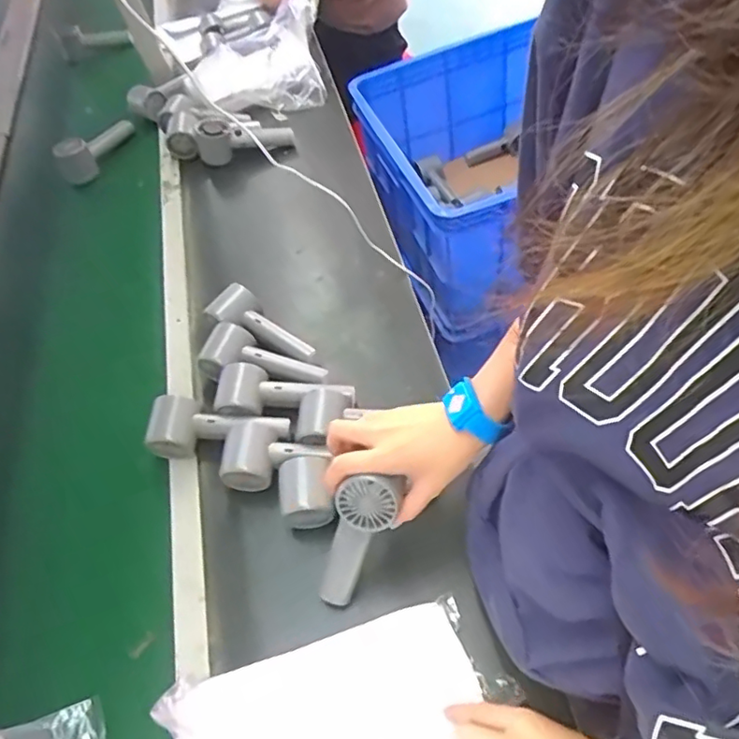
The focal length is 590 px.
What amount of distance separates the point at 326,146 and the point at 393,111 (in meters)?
0.286

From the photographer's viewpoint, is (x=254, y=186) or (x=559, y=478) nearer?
(x=559, y=478)

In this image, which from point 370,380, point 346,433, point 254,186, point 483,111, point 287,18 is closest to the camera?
point 346,433

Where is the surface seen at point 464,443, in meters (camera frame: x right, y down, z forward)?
(0.077, 0.060, 0.481)

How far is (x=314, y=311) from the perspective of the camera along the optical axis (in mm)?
786

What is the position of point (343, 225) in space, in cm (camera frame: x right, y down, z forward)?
(-3.8, -21.1, 87.5)

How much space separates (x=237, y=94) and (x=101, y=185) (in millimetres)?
282

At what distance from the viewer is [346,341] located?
743 millimetres

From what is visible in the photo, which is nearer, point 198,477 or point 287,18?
point 198,477

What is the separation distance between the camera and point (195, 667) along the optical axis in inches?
21.41

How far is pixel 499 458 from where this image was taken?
454 millimetres

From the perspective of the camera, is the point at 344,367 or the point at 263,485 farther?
the point at 344,367

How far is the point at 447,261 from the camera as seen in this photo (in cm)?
104.0

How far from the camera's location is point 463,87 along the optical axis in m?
1.265

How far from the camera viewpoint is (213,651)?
547 millimetres

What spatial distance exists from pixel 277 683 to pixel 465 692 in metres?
0.166

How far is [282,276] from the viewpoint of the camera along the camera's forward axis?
2.695 feet

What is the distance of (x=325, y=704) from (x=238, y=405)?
1.005ft

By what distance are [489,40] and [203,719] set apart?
1.240 metres

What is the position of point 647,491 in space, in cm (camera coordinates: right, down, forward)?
(13.6, 6.0, 29.1)

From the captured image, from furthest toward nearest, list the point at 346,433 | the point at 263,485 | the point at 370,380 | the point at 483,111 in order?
the point at 483,111 → the point at 370,380 → the point at 263,485 → the point at 346,433

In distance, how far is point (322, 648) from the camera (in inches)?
21.51

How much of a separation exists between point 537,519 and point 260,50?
101.9 centimetres
